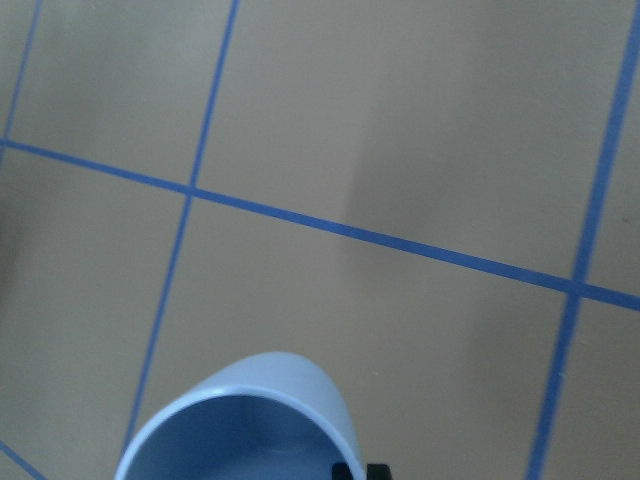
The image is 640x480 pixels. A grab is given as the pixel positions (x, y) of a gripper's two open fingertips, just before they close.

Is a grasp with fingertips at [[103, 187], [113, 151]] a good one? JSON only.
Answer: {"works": true}

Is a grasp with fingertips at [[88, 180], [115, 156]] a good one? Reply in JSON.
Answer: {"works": true}

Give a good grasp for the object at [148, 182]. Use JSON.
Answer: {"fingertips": [[105, 180], [111, 158]]}

